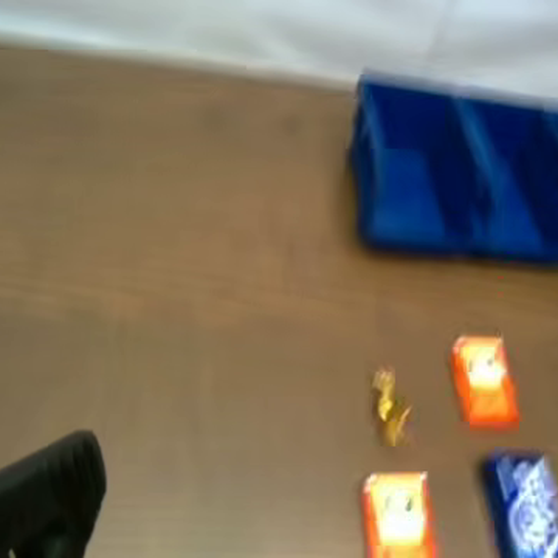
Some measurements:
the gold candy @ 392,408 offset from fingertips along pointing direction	19.4 centimeters.
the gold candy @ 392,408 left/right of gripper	Right.
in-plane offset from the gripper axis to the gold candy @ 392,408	2.6 centimeters to the right / 15.3 centimeters down.
